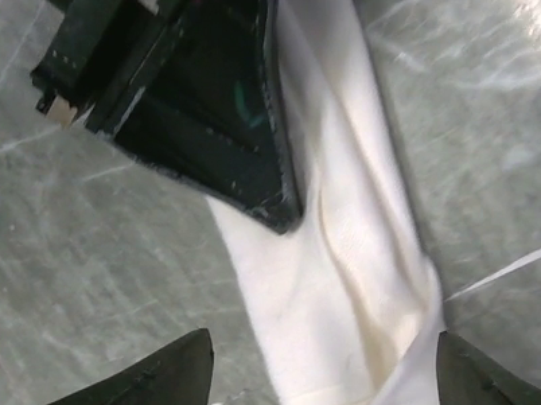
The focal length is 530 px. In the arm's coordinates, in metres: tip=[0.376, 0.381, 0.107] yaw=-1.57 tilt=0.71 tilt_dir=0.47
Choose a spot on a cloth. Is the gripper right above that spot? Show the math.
Cloth: at (343, 289)
Spot straight below the gripper: (395, 281)
Offset right in the image: about -0.021 m
Offset up in the image: about -0.005 m
Image right, in the arm's axes = (cos(yaw), sin(yaw)) = (cos(-1.57), sin(-1.57)) = (0.001, -1.000)
Image up, in the arm's axes = (-sin(yaw), cos(yaw)) = (1.000, 0.001)
Move = offset right * image right + offset up * image up = -0.021 * (0.001, -1.000) + (-0.005) * (1.000, 0.001) = (-0.005, 0.021) m
Goal = tip + move = (0.376, 0.381) + (-0.005, 0.021) = (0.371, 0.402) m
Distance to move = sqrt((-0.005)^2 + 0.021^2) = 0.022 m
Lined up (within 0.02 m)? 0.022 >= 0.02, so no
